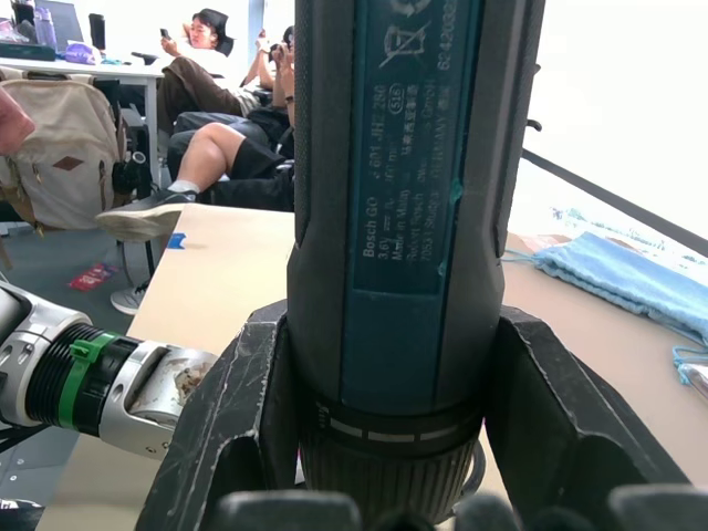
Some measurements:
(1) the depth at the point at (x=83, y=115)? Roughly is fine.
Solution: 106 centimetres
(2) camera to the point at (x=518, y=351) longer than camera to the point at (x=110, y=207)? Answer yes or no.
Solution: No
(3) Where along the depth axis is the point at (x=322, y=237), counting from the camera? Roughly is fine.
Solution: 6 centimetres
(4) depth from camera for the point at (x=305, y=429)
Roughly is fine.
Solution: 8 centimetres
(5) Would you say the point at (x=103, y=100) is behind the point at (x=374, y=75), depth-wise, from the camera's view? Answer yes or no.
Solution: Yes
